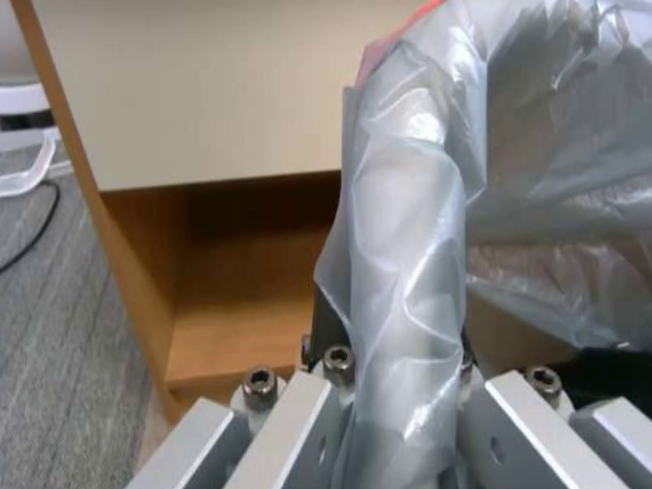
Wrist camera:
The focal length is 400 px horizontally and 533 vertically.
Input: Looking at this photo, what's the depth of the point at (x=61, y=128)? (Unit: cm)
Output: From the viewpoint of this photo, the point at (x=61, y=128) is 29.2 centimetres away.
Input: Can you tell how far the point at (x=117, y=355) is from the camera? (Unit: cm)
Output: From the viewpoint of this photo, the point at (x=117, y=355) is 57.2 centimetres away.
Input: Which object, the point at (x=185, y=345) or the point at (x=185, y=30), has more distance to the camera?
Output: Between the point at (x=185, y=345) and the point at (x=185, y=30), the greater distance from the camera belongs to the point at (x=185, y=345).
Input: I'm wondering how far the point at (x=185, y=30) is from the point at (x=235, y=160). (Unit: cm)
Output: The vector from the point at (x=235, y=160) to the point at (x=185, y=30) has a length of 8.2 centimetres.
